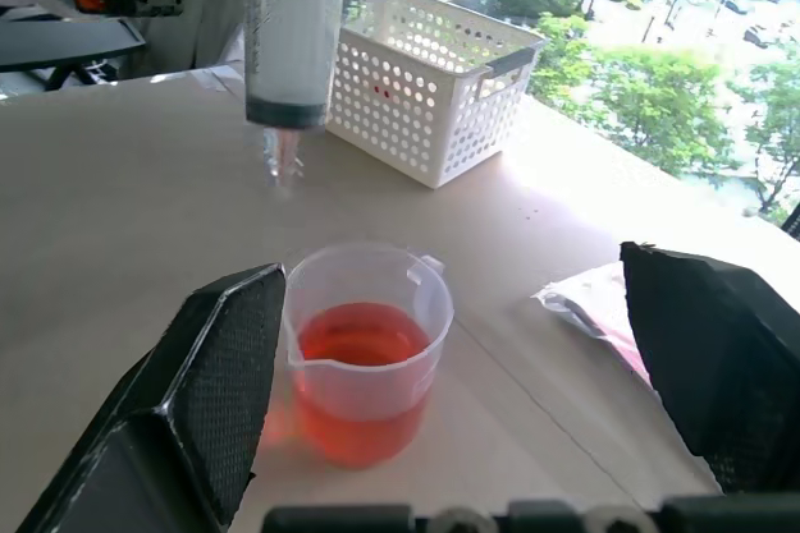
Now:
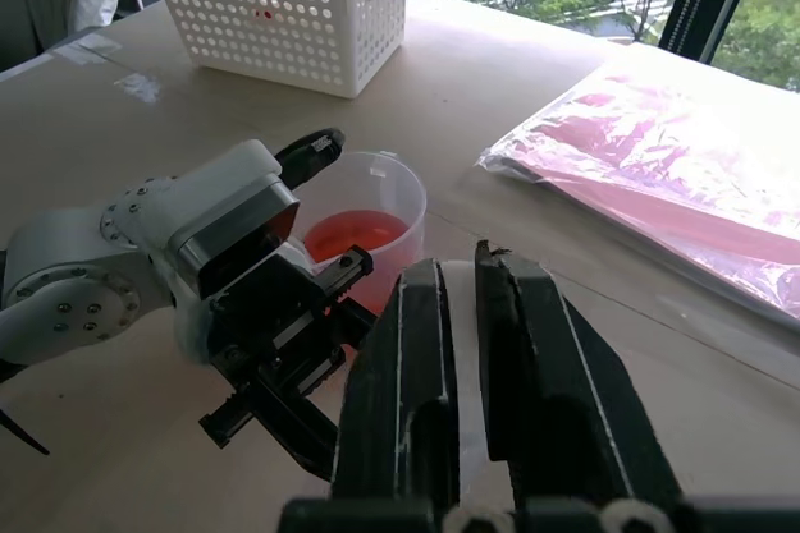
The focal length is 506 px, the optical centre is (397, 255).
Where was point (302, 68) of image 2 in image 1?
[394, 146]
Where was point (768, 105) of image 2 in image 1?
out of view
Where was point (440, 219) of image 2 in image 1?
[477, 343]
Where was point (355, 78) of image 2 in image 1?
[440, 170]
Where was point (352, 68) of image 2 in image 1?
[441, 159]
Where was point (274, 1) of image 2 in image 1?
[385, 78]
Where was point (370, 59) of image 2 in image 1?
[463, 156]
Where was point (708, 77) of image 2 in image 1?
out of view
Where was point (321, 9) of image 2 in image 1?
[427, 97]
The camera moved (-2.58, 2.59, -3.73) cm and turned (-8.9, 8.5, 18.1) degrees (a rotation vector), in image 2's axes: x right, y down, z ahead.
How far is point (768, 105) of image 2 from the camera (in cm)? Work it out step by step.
Same point in image 1: out of view, so can't triangulate
Estimated depth ≈ 53.2 cm
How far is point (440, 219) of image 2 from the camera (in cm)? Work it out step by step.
Same point in image 1: (477, 343)
Lens distortion: small
Corrected for the turn = (477, 343) rotated by (8.9, -8.5, -18.1) degrees = (412, 247)
Shift in x = 412 - 440 = -28 px
Pixels from centre = 412 - 397 = 15 px
Depth = (focal length · move right - pixels from centre · move ahead) / shift = (506 · (-2.58) - 15 · (-3.73)) / (-28) = (-1305.48 - (-55.95)) / (-28) = -1249.53 / (-28) = 44.6 cm
